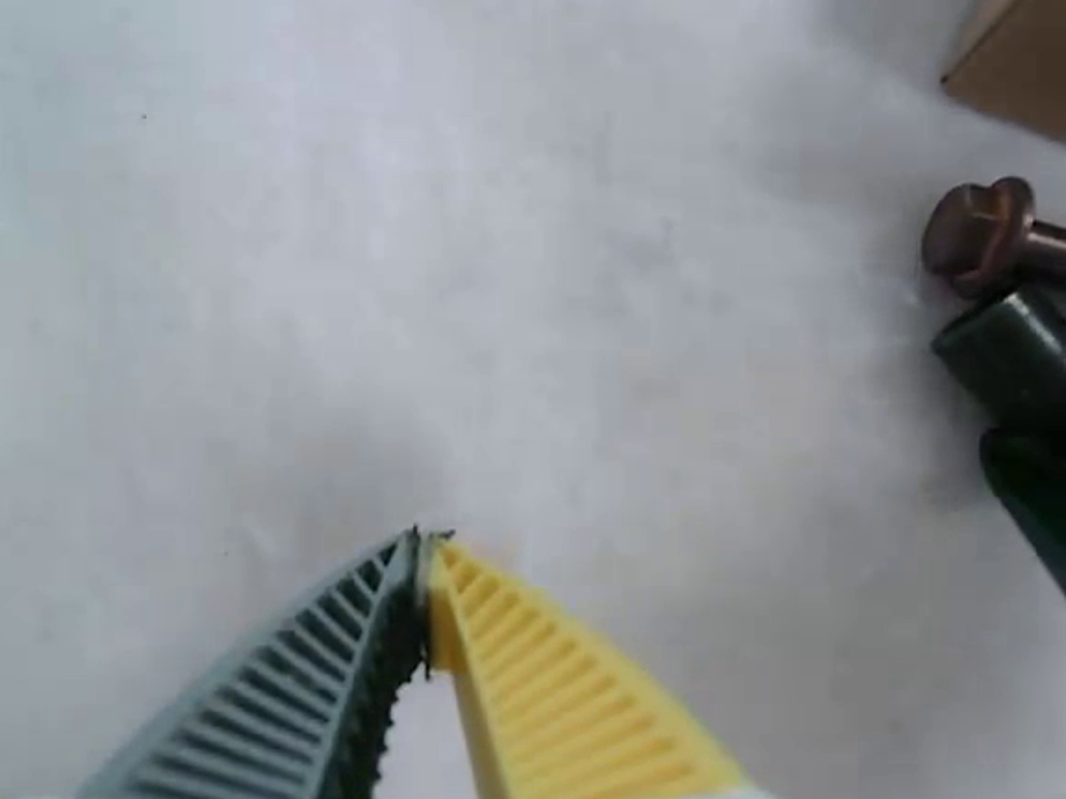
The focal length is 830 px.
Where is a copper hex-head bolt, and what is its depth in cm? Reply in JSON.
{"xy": [985, 241], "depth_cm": 14.4}
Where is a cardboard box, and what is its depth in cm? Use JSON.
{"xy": [1005, 73], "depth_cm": 14.9}
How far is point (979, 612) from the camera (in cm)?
14.6
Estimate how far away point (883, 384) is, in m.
0.154
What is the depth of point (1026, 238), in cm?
14.3
